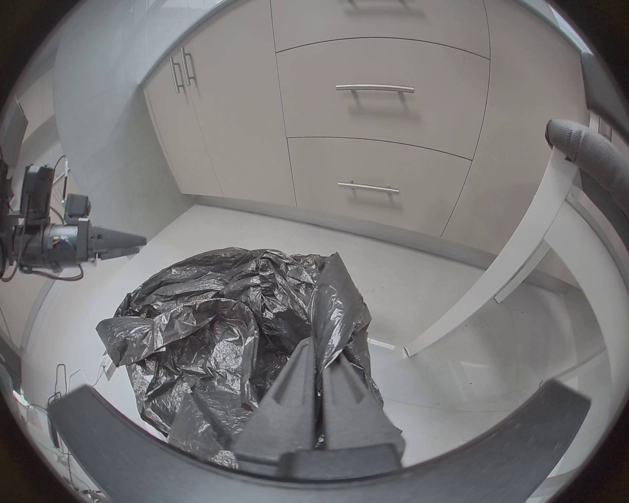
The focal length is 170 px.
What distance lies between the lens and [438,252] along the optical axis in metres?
0.50

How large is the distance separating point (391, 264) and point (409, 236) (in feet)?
0.38

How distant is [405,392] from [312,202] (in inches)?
21.68

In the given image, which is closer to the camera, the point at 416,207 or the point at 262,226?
the point at 416,207

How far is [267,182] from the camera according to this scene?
21.04 inches

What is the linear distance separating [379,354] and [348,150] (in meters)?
0.47

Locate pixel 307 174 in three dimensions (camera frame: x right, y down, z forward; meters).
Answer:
(-0.021, -0.218, 0.459)

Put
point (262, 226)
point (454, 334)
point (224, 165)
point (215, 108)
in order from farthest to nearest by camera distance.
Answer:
point (262, 226)
point (224, 165)
point (215, 108)
point (454, 334)

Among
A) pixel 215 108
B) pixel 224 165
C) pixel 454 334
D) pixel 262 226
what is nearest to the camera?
pixel 454 334

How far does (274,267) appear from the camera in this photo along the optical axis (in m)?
0.17

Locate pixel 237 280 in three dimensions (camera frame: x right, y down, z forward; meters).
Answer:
(-0.083, 0.031, 0.171)

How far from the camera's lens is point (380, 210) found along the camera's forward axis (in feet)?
1.45

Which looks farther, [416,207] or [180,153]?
[180,153]

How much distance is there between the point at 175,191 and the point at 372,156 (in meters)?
1.03

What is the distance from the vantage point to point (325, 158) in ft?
1.32

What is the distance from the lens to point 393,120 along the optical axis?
0.28 m

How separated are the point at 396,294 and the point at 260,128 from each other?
0.60 meters

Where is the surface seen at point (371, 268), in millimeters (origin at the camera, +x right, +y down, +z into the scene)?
(174, 51, 497)

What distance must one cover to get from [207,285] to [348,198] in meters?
0.41

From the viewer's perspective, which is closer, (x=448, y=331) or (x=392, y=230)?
(x=448, y=331)

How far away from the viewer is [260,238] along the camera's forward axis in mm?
630

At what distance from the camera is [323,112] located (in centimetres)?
32.1

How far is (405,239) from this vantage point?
530 mm
